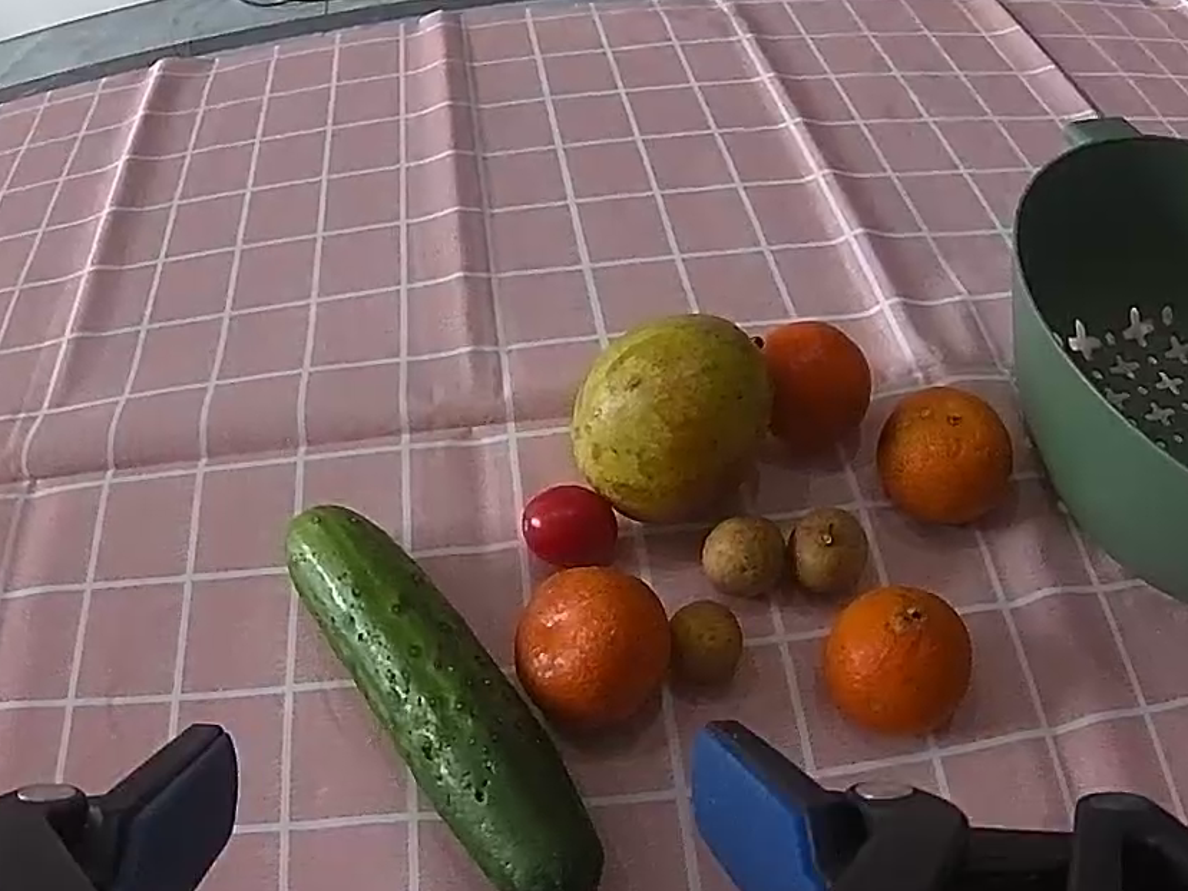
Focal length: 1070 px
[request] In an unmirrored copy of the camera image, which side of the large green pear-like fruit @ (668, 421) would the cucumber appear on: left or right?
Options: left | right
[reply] left
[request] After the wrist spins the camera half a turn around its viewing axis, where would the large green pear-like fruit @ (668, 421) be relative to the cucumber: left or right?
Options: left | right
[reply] left
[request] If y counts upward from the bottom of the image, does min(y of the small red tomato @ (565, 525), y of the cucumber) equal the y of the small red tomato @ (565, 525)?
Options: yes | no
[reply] no
